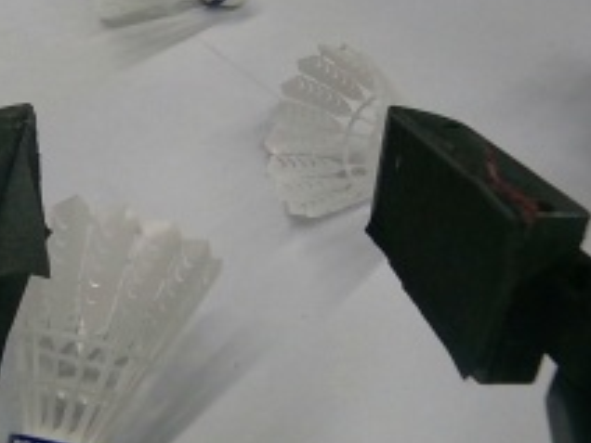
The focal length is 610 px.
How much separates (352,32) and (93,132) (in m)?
0.163

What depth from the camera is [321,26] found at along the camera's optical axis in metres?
0.330

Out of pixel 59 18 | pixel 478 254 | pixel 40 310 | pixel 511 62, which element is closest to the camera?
pixel 478 254

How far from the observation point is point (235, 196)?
9.35 inches

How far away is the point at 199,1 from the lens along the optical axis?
0.314m

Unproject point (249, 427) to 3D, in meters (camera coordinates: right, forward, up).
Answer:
(-0.014, 0.183, -0.061)

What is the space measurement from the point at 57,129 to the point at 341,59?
0.115m

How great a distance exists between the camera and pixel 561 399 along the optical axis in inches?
3.25

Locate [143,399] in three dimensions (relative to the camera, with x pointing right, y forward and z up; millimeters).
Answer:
(-45, 178, -53)

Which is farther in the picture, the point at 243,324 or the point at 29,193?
the point at 243,324

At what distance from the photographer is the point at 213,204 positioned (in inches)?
9.12

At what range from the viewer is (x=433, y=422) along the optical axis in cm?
20.4

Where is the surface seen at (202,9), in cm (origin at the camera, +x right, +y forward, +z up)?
(-4.9, 31.0, 11.1)

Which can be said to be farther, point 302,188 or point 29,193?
point 302,188

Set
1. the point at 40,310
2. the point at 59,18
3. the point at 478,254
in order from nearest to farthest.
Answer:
the point at 478,254
the point at 40,310
the point at 59,18

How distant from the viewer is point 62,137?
22.9cm

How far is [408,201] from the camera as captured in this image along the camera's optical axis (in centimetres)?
10.3

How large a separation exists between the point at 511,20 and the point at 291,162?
0.206 metres

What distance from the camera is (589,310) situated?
8.0cm

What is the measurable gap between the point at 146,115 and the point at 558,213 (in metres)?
0.199

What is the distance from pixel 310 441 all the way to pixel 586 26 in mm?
332

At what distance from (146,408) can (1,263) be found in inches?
4.23

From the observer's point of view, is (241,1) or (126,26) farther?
(241,1)
